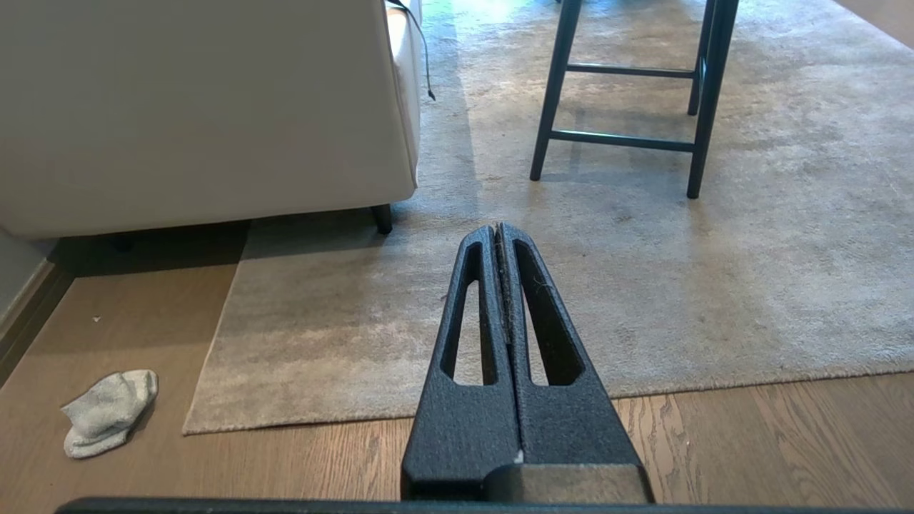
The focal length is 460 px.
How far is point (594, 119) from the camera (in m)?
1.313
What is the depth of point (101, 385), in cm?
79.4
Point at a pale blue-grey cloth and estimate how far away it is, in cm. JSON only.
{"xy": [106, 412], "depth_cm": 78.3}
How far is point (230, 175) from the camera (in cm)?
85.6
